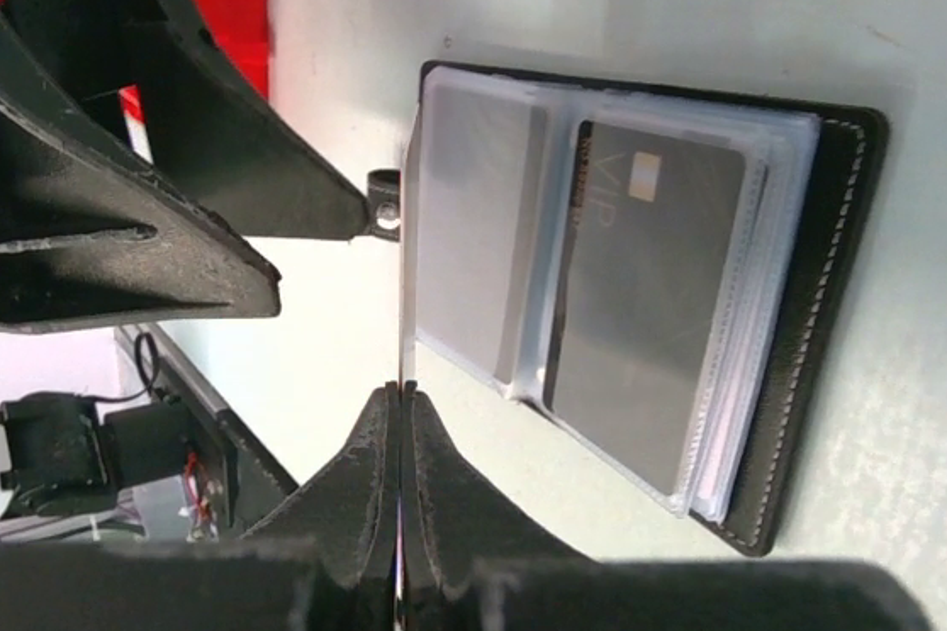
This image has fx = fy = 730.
* **depth to the dark grey credit card:** 17.4 centimeters
* **the dark grey credit card max extent:** 8.5 centimeters
* **distance camera to the black card holder:** 13.9 centimeters
* **point-to-point distance the black card holder seen at (854, 126)–the dark grey credit card seen at (654, 182):** 4.4 centimeters
